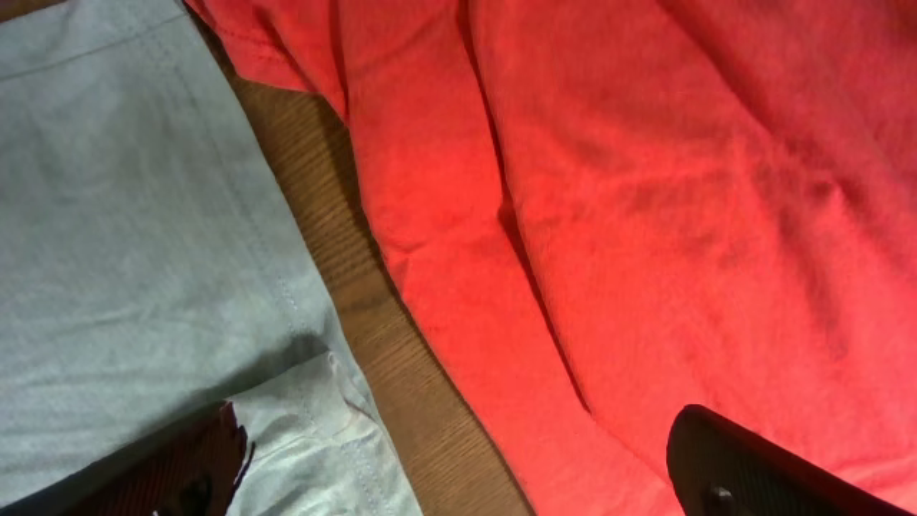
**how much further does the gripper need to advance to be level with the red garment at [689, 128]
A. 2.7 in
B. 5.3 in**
B.

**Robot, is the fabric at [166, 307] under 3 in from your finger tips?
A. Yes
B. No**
B.

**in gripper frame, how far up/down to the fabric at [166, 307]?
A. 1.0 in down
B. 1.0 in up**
A.

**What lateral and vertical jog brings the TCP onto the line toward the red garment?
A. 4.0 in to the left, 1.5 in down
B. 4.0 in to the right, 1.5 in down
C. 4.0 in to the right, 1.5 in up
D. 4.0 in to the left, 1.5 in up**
C.

